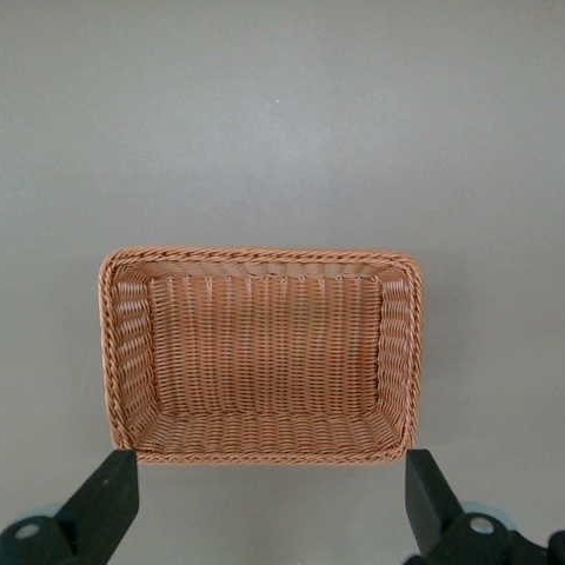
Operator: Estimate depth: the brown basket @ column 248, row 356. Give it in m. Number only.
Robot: 0.553
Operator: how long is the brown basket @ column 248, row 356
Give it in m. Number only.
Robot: 0.344
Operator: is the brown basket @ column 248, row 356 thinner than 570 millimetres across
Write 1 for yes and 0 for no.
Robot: 1
